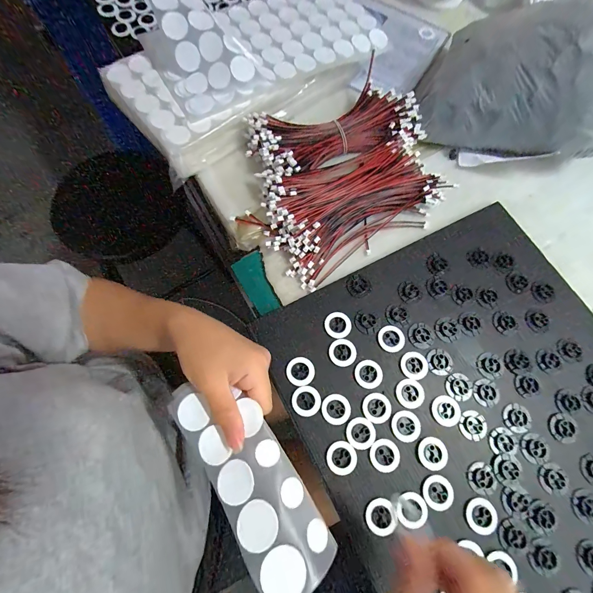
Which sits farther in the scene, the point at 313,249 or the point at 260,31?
the point at 260,31

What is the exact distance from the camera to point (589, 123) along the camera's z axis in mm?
334

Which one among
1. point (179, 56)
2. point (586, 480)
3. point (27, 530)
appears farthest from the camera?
point (179, 56)

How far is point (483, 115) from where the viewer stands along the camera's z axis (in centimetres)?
37.1

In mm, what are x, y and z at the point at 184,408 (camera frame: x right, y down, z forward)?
(-92, 93, 249)

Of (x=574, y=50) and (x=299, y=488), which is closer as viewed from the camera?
(x=299, y=488)

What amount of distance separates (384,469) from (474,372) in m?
0.139

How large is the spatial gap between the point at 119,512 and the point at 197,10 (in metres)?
0.537

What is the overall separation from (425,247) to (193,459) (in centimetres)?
39.0

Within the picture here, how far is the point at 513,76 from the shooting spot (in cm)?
33.8

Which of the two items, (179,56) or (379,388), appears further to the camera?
(179,56)

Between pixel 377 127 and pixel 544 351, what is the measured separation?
33.5cm

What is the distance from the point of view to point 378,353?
1.050 ft

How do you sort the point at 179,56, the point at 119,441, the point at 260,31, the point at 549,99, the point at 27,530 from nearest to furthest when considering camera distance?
the point at 27,530 < the point at 119,441 < the point at 549,99 < the point at 179,56 < the point at 260,31

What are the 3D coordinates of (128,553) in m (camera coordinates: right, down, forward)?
(-0.128, 0.196, 0.230)

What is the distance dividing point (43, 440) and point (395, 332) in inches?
12.38

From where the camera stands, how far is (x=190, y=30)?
36.5 centimetres

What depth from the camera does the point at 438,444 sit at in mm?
293

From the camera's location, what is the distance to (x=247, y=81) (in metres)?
0.375

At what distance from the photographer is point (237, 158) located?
16.49 inches

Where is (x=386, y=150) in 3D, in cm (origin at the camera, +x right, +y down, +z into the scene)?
(11.4, -18.6, 38.4)

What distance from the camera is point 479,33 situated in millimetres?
376

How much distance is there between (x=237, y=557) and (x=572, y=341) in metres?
0.421
